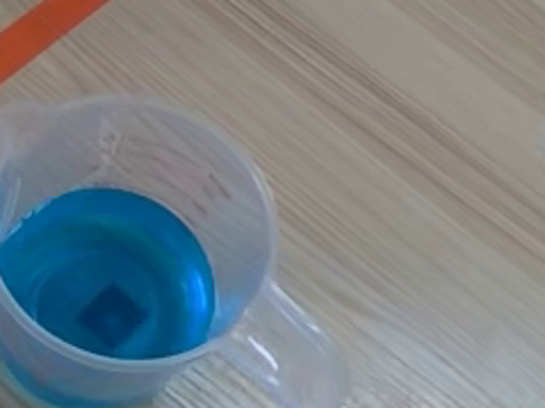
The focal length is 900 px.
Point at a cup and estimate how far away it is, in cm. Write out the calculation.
Position in the image: (167, 160)
Endpoints: (112, 407), (219, 133)
Apparent span = sqrt((219 - 112)**2 + (407 - 133)**2) = 294 px
True span ~ 9.6 cm
Depth = focal length * true span / apparent span = 900 * 9.6 / 294 = 29.4 cm
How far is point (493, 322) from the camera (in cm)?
39.8
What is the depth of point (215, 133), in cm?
30.6
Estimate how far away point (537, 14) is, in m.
0.527
